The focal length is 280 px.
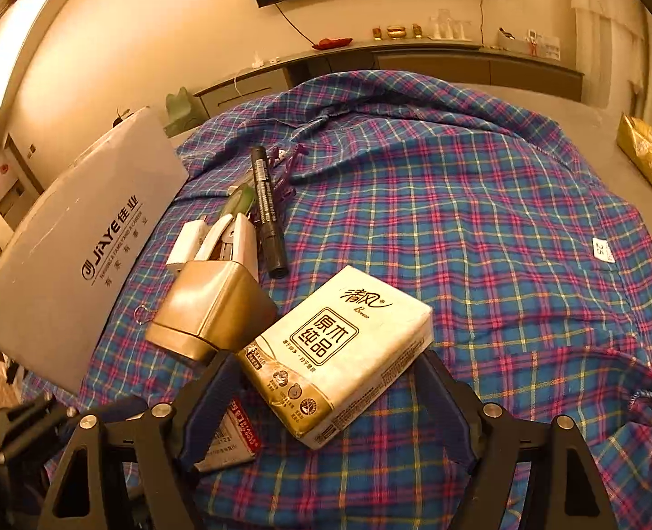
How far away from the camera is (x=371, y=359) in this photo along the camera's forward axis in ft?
0.323

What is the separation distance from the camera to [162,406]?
0.068m

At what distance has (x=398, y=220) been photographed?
0.190 m

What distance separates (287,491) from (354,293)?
0.318 feet

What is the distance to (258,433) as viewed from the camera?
0.366ft

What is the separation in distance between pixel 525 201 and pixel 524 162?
36 mm

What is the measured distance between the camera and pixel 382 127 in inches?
10.75

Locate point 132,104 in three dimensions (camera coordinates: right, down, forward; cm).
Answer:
(-175.1, -148.8, 176.5)

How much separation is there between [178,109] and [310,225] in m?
2.233

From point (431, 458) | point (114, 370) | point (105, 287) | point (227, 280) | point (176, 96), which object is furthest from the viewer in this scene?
point (176, 96)

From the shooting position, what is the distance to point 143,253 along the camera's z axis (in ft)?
0.850

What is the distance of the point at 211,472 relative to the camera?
0.102 metres

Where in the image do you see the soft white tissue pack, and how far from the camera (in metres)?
[338, 352], 0.103 metres

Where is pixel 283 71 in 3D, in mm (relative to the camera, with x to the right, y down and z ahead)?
(-229, -1063, 1251)

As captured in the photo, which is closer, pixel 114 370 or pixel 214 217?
pixel 114 370

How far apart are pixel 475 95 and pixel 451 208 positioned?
16.5 cm

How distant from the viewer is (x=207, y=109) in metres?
1.505

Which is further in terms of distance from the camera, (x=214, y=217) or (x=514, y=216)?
(x=214, y=217)
